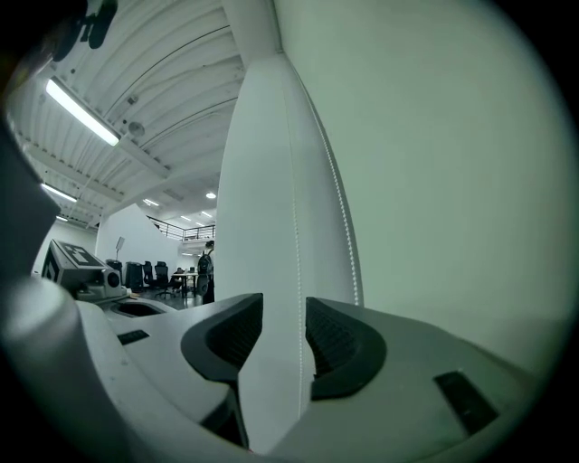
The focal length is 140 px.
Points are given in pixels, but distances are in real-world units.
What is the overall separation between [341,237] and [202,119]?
190.7 centimetres

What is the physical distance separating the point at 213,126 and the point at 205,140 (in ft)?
0.861

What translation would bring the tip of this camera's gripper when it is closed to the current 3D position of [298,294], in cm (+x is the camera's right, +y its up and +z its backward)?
(2.3, -3.5, -6.7)

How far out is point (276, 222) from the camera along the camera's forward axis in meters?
0.205

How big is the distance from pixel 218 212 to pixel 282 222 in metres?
0.122

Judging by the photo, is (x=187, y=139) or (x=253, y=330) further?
(x=187, y=139)

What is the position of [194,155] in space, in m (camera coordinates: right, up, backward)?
(-1.366, 1.096, -1.635)

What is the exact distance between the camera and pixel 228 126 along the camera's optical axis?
4.351ft

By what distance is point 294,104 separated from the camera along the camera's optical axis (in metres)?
0.272

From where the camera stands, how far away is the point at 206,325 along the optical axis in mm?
49

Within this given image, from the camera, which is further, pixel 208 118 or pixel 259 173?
pixel 208 118

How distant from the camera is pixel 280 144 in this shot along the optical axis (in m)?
0.243

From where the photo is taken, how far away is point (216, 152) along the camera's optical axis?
1693 millimetres

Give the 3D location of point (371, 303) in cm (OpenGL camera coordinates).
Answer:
(11.0, -9.6, -14.8)

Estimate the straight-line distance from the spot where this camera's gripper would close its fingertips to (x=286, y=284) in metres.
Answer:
0.077

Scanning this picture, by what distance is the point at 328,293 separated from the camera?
166 mm

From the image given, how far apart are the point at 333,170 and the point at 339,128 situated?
88mm

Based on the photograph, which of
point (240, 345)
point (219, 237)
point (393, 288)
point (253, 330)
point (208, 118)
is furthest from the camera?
point (208, 118)

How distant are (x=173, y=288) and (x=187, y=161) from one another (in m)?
3.795

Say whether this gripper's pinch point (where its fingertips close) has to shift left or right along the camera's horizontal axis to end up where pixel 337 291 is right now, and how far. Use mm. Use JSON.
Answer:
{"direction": "right", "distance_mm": 74}

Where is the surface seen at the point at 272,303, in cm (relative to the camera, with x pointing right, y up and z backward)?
(-2.0, -10.4, -17.7)

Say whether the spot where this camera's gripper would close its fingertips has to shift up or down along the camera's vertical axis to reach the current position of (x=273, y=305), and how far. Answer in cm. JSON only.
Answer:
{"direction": "down", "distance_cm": 5.3}

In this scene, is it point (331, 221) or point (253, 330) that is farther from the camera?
point (331, 221)

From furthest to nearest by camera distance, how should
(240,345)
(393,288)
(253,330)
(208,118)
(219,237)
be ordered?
(208,118) > (219,237) > (393,288) > (253,330) > (240,345)

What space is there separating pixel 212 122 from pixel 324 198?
5.996 feet

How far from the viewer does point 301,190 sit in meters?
0.210

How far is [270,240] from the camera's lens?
199mm
